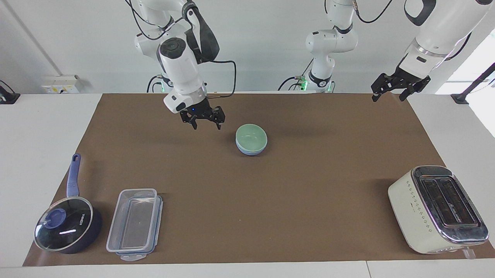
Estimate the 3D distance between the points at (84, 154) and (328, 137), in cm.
106.6
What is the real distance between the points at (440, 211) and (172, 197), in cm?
89.6
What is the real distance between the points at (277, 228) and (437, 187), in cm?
54.5
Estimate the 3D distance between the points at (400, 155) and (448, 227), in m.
0.41
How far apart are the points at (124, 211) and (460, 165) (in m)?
1.39
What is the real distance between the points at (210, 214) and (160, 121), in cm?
52.2
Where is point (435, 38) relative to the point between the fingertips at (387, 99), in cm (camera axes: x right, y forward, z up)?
-2.2, -22.4, 10.0
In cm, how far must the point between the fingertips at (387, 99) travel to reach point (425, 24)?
25.4
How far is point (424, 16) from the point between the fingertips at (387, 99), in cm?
26.9
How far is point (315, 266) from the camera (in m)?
0.78
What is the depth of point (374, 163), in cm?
101.6
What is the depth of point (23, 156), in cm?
99.8
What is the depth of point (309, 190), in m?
0.94
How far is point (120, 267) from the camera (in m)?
0.77
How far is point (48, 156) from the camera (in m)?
1.00
